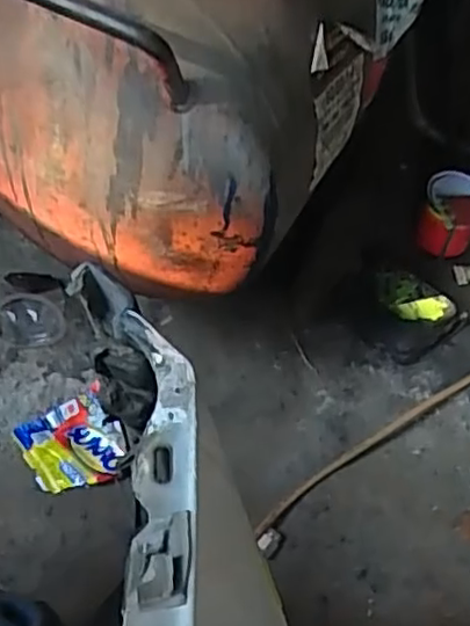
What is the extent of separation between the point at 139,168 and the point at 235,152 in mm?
63

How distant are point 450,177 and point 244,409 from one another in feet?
1.156

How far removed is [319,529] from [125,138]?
0.410m

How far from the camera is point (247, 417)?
760mm

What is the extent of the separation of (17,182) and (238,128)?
177 mm

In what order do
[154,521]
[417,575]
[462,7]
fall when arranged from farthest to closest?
[462,7]
[417,575]
[154,521]

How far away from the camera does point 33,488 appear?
70.6cm

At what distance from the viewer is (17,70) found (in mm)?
479

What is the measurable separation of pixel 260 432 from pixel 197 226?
0.301 m

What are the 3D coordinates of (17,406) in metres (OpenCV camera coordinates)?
(-0.225, 0.099, 0.759)

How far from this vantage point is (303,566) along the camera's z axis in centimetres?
66.4

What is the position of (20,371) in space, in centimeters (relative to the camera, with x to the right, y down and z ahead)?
(-22.3, 6.3, 76.4)

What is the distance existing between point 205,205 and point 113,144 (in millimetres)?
70

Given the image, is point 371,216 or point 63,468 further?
point 371,216

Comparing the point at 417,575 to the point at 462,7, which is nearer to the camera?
the point at 417,575

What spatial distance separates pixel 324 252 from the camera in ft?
2.599

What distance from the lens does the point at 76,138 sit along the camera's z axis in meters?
0.495

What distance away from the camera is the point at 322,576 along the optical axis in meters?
0.656

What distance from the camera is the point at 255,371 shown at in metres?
0.805

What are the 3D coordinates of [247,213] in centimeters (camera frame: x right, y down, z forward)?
(1.0, -6.7, 51.8)

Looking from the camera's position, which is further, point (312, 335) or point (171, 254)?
point (312, 335)

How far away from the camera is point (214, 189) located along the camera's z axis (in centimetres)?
49.9

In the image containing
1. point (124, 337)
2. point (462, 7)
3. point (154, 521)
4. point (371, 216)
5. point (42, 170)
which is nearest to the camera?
point (154, 521)
